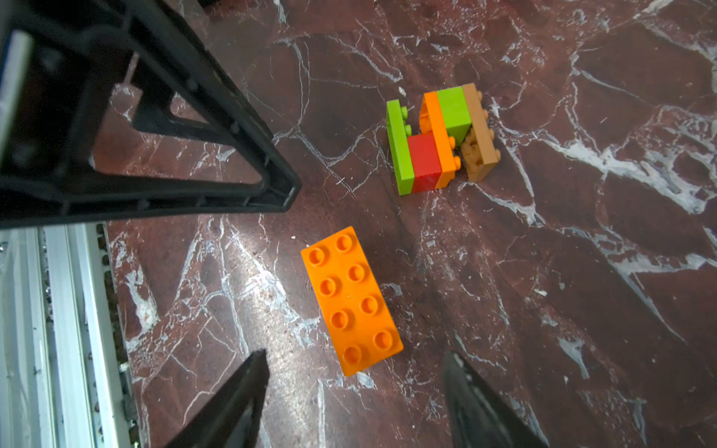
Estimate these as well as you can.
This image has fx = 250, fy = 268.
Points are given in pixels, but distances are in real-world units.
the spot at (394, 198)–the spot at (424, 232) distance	3.5cm
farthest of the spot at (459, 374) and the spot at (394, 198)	the spot at (394, 198)
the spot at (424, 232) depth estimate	20.1cm
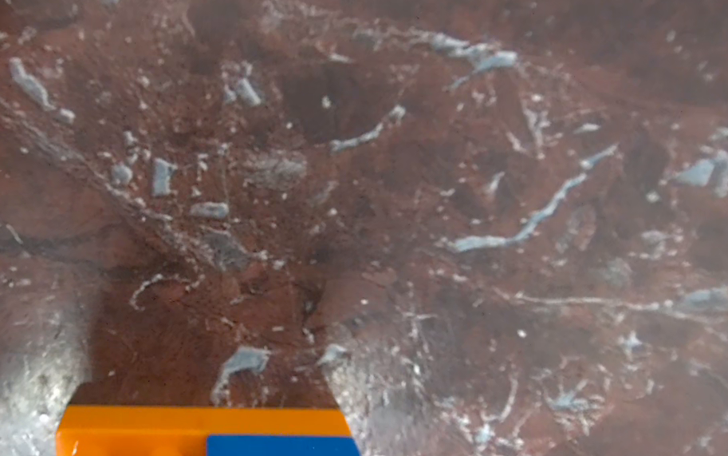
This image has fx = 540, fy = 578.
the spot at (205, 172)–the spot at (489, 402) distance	8.2cm
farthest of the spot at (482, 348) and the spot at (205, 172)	the spot at (482, 348)
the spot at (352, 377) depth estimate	12.7cm
